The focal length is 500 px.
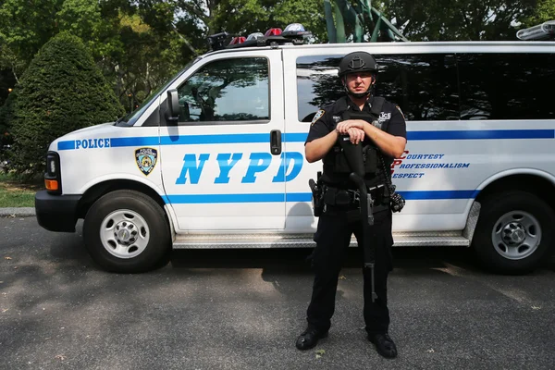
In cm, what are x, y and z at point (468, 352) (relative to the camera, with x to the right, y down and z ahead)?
(126, 111, 330)

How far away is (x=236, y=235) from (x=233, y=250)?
1.11 m

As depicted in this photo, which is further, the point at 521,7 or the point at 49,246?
the point at 521,7

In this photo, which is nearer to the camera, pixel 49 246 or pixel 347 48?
pixel 347 48

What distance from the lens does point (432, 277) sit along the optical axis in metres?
4.81

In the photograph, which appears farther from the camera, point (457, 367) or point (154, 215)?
point (154, 215)

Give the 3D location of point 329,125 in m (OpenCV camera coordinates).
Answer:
(0.33, -0.38, 3.17)

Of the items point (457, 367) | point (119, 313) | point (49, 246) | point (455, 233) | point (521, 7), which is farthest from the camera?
point (521, 7)

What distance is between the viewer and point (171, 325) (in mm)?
3764

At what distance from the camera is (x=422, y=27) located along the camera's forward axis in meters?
24.3

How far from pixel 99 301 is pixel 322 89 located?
272cm

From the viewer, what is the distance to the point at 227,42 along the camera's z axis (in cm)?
511

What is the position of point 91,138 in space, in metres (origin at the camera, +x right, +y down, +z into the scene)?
(-1.74, -0.44, 4.67)

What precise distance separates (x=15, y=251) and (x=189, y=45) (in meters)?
21.2

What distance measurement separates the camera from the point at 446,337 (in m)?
3.54

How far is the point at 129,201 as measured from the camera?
4.66 meters

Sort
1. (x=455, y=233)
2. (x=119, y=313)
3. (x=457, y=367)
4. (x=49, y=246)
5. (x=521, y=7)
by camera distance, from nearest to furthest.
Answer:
(x=457, y=367), (x=119, y=313), (x=455, y=233), (x=49, y=246), (x=521, y=7)

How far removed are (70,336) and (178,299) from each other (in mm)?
949

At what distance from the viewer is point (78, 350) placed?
3365 millimetres

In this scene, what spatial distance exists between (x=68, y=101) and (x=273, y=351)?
734cm

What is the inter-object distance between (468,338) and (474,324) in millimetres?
268

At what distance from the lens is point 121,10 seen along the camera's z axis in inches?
992

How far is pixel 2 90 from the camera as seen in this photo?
41.7 m
